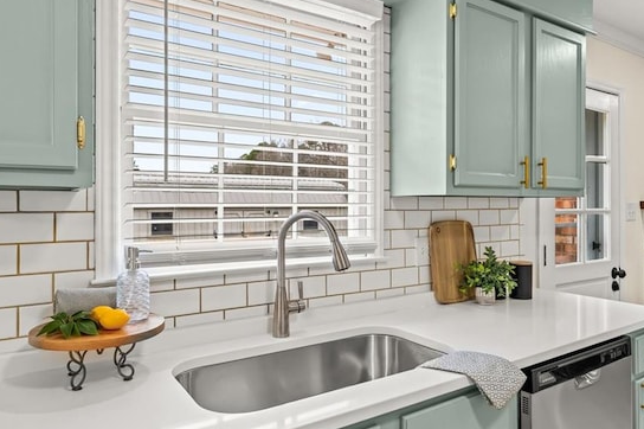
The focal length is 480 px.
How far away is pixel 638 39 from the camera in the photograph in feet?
11.1

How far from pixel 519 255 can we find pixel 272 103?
1.61 m

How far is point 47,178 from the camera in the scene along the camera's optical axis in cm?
105

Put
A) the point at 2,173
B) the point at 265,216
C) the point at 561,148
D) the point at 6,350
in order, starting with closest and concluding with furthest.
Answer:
the point at 2,173, the point at 6,350, the point at 265,216, the point at 561,148

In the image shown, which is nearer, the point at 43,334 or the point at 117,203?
the point at 43,334

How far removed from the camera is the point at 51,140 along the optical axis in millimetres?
1045

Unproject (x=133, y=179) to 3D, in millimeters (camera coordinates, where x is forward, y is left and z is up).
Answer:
(1505, 593, 109)

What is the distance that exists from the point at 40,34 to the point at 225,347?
0.99 metres

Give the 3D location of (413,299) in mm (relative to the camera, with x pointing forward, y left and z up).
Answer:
(2072, -400, -369)

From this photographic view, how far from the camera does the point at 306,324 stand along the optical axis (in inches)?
69.7

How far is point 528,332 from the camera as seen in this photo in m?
1.66

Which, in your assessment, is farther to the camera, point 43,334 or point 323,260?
point 323,260

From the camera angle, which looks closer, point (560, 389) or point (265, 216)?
point (560, 389)

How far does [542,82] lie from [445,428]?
1529mm

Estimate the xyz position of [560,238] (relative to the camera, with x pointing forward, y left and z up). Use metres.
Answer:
(2.93, -1.47, -0.15)

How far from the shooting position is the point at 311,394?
162 centimetres

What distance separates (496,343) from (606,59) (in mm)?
2577

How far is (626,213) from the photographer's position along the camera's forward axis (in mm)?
3369

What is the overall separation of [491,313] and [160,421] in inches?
55.6

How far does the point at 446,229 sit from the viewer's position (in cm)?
218

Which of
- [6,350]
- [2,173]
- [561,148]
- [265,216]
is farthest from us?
[561,148]

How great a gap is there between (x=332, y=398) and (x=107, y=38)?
1192mm

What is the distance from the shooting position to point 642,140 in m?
3.49
